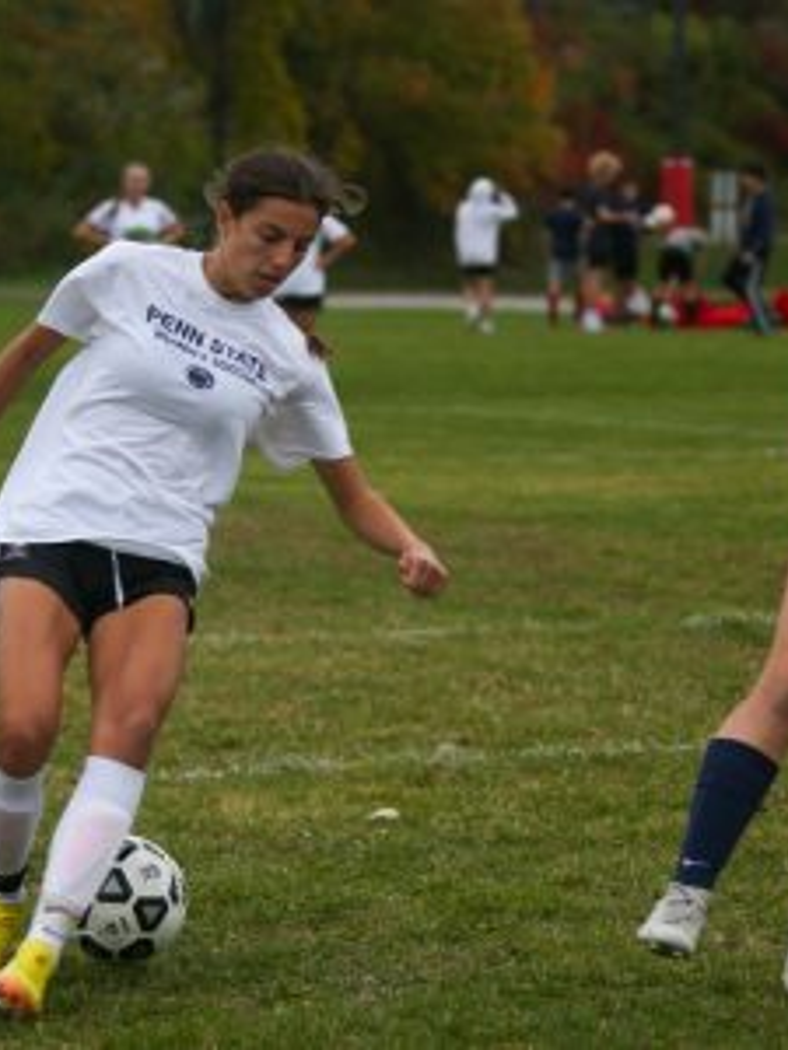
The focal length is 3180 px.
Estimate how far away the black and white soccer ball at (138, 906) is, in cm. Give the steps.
Edge pixels: (158, 843), (98, 958)
Physical size ≈ 28.6 cm
Apparent size = √((158 − 98)² + (958 − 843)²) = 130 px
Distance = focal length × physical size ÷ apparent size = 3180 × 28.6 ÷ 130 = 699.6 cm
